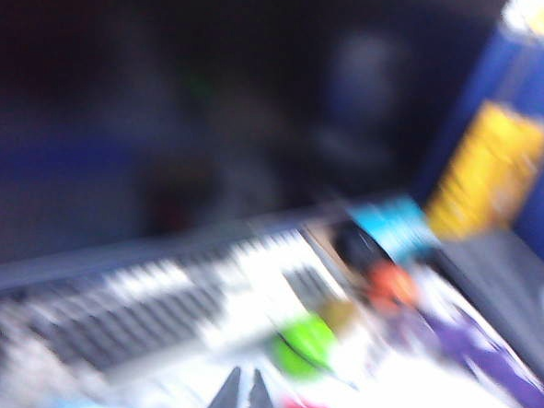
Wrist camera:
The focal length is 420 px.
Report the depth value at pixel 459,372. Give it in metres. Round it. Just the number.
0.61

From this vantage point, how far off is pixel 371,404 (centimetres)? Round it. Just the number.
53

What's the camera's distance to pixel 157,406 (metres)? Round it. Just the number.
0.46

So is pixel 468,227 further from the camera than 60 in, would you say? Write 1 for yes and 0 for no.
0

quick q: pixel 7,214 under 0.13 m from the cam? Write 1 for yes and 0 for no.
0

